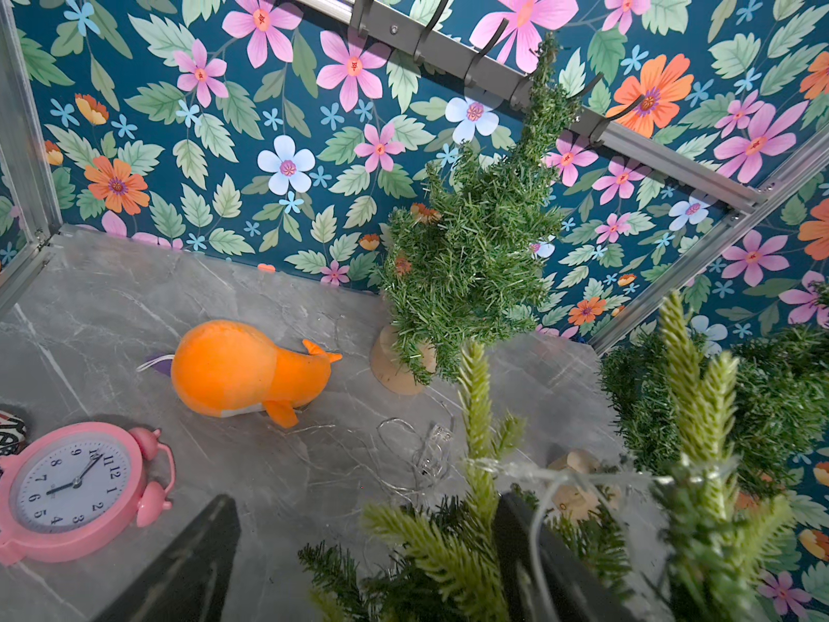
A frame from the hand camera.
distance gripper fingertips→the loose coil at x=426, y=453 in cm? Tell me briefly.
Answer:
Measured from the fingertips, the loose coil at x=426, y=453 is 44.1 centimetres away.
